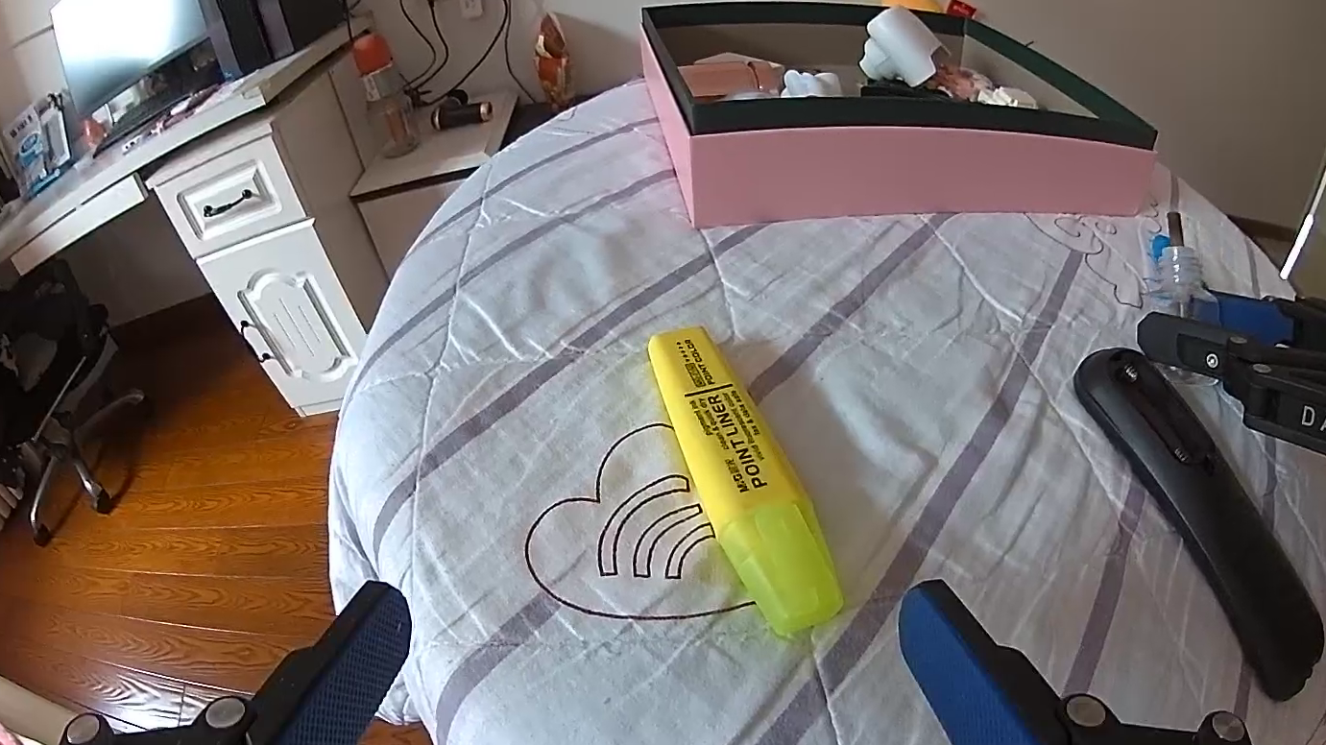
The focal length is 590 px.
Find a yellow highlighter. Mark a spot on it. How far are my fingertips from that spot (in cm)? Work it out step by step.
Where the fingertips would meet: at (649, 569), depth ≈ 13.1 cm
Yellow highlighter: at (739, 490), depth ≈ 14.7 cm
Ahead = object depth - fingertip depth = 14.7 - 13.1 = 1.6 cm
Right of the fingertips ≈ 2.3 cm
Down from the fingertips ≈ -1.6 cm
Straight-line distance = √(ahead² + right² + down²) = √(1.6² + 2.3² + (-1.6)²) = 3.2 cm
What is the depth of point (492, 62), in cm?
114.4
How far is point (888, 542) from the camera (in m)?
0.147
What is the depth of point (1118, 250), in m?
0.231
